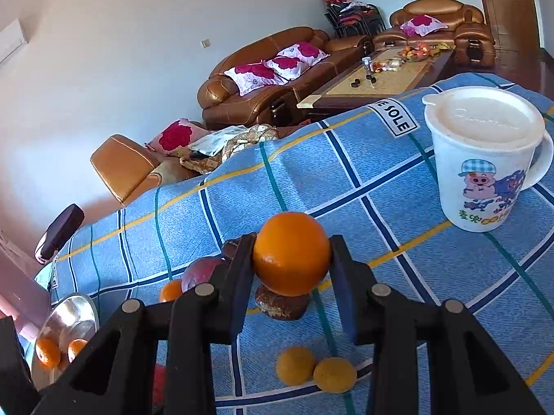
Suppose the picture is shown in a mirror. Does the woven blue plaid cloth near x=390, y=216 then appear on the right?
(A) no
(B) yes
A
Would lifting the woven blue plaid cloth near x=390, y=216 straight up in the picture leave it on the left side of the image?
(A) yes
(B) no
B
